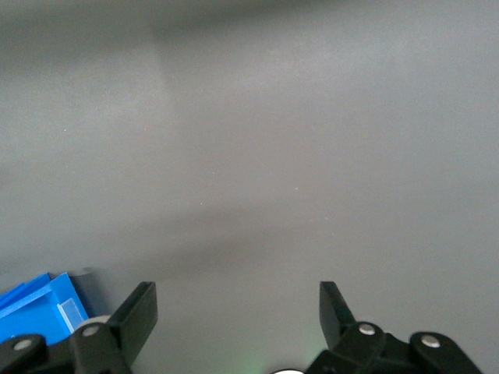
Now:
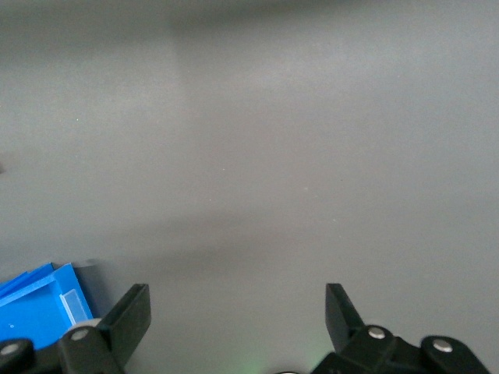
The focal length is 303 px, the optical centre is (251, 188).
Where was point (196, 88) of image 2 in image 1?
[181, 93]
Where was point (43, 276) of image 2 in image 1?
[40, 286]
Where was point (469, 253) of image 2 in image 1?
[462, 245]
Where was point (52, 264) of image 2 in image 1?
[49, 274]
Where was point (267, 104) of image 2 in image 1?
[253, 105]
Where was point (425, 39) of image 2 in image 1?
[408, 33]
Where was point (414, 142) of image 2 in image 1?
[402, 137]
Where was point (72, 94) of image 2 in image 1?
[58, 105]
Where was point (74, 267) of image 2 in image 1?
[70, 276]
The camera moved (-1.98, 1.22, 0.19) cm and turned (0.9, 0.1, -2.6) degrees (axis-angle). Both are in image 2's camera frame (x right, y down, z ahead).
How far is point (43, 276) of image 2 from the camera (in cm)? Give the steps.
Match in image 1: (40, 286)
Lens distortion: small
Corrected for the turn = (40, 286) rotated by (-0.9, -0.1, 2.6) degrees = (34, 282)
Shift in x = 34 - 43 = -9 px, too small to triangulate
Depth ≈ 58.8 cm
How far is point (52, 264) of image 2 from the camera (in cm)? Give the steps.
Match in image 1: (49, 274)
Lens distortion: small
Corrected for the turn = (49, 274) rotated by (-0.9, -0.1, 2.6) degrees = (44, 270)
Shift in x = 44 - 52 = -8 px, too small to triangulate
Depth ≈ 63.4 cm
